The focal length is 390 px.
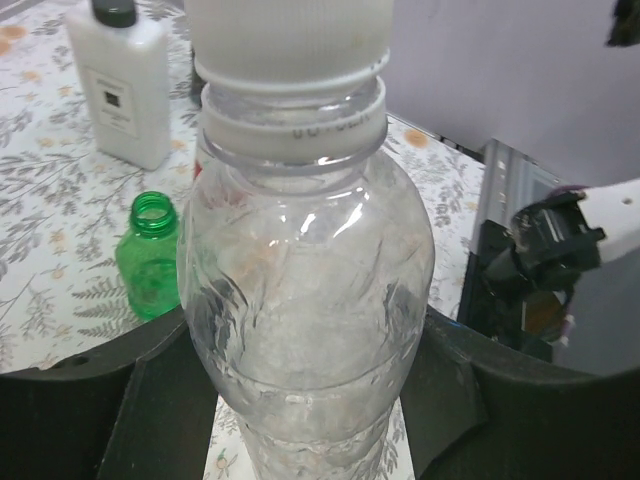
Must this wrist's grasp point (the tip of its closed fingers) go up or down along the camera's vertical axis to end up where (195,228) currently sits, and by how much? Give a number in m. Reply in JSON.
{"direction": "up", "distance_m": 0.021}

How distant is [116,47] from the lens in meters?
0.332

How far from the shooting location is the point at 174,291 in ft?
1.016

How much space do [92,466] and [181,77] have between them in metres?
0.584

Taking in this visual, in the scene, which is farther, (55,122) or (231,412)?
(55,122)

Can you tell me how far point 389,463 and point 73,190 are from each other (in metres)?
0.426

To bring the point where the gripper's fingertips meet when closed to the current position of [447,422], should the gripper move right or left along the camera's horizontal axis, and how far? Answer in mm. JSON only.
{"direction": "right", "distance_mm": 30}

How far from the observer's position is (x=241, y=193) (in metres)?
0.067

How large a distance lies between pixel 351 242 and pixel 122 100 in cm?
39.1

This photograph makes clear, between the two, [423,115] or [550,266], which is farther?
[423,115]

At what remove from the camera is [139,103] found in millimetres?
378

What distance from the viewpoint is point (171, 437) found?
89 mm

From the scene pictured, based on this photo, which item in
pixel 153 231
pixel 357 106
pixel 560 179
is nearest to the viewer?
pixel 357 106

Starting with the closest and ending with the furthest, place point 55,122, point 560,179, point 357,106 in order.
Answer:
1. point 357,106
2. point 55,122
3. point 560,179

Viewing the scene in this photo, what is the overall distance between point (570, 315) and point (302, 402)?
1.837ft

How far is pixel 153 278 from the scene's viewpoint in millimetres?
288

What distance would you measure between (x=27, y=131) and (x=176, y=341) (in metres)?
0.483

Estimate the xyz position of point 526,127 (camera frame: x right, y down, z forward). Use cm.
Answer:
(35.3, -19.1, 63.9)

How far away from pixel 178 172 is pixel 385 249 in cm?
44.3

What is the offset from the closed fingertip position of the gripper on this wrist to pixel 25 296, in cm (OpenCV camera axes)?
(-26.0, 3.0, 20.4)

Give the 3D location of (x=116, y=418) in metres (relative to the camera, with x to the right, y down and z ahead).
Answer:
(-0.032, 0.029, 0.064)

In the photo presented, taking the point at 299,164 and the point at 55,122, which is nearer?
the point at 299,164

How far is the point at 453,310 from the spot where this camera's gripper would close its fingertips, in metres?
0.371

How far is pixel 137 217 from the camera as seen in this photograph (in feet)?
0.838

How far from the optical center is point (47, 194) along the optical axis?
410 mm

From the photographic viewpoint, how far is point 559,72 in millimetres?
561

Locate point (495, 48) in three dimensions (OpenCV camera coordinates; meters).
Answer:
(0.267, -0.284, 0.566)
